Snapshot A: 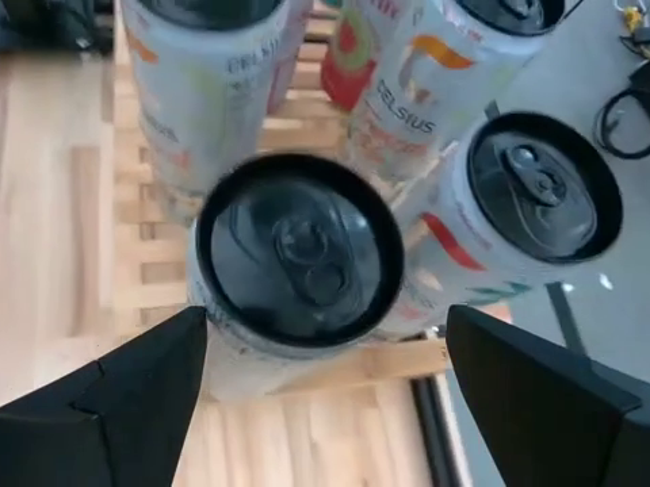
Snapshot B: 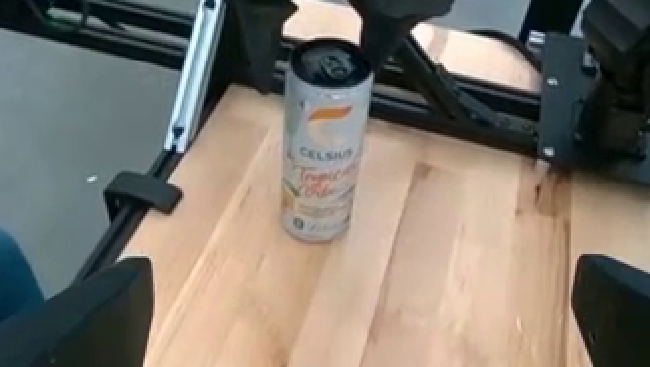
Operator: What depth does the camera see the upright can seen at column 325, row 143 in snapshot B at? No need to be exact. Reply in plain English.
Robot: By my estimate, the upright can seen at column 325, row 143 in snapshot B is 43 cm from the camera.
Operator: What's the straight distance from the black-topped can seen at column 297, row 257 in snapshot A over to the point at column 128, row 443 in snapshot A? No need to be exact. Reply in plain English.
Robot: The vector from the black-topped can seen at column 297, row 257 in snapshot A to the point at column 128, row 443 in snapshot A has a length of 6 cm.
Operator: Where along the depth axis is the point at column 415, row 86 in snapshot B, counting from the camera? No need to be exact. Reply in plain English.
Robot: By my estimate, the point at column 415, row 86 in snapshot B is 58 cm from the camera.
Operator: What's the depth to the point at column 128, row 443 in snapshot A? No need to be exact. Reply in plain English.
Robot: The point at column 128, row 443 in snapshot A appears at a camera distance of 6 cm.
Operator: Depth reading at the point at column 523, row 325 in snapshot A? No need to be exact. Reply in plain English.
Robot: Relative to the camera, the point at column 523, row 325 in snapshot A sits at a depth of 155 cm.
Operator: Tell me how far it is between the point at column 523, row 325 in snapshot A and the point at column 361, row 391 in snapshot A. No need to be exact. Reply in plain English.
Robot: The distance from the point at column 523, row 325 in snapshot A to the point at column 361, row 391 in snapshot A is 130 cm.
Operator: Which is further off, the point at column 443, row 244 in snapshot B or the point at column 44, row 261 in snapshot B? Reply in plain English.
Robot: Of the point at column 443, row 244 in snapshot B and the point at column 44, row 261 in snapshot B, the one sitting further away is the point at column 44, row 261 in snapshot B.
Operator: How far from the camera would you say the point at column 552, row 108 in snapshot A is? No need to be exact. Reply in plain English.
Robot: In camera coordinates, the point at column 552, row 108 in snapshot A has a depth of 199 cm.
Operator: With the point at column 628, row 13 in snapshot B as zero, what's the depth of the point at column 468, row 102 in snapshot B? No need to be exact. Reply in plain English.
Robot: The additional distance from the camera to the point at column 468, row 102 in snapshot B, beyond the point at column 628, row 13 in snapshot B, is 9 cm.
